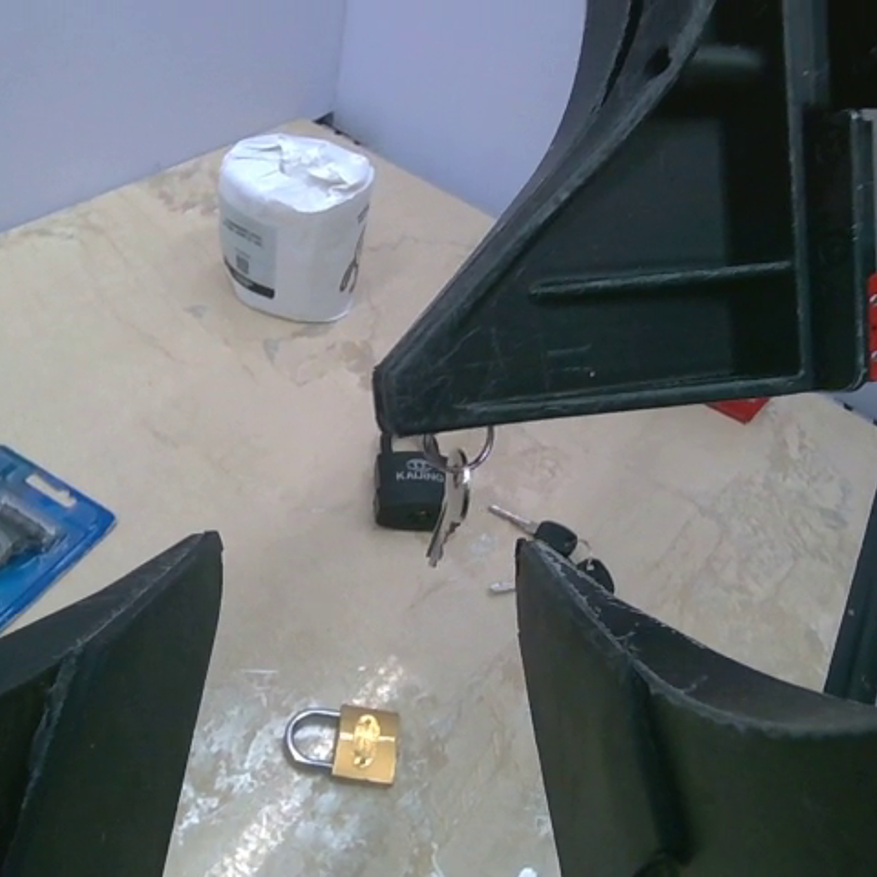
Operator: Along the approach direction, how far is the key located at x=567, y=538 past the fingertips?
Robot: 19.2 centimeters
Operator: So is the key located at x=567, y=538 left of the fingers, or right of them?
Robot: right
Operator: In the approach direction, what's the distance between the fingertips and the brass padlock located at x=368, y=731?
Robot: 5.3 centimeters
Operator: L/R offset to the black padlock located at x=408, y=485 from the tips?
Robot: right by 1.1 centimeters
Operator: What is the forward (approach-axis) distance from the jaw tips to the black padlock located at x=408, y=485?
Robot: 20.6 centimeters
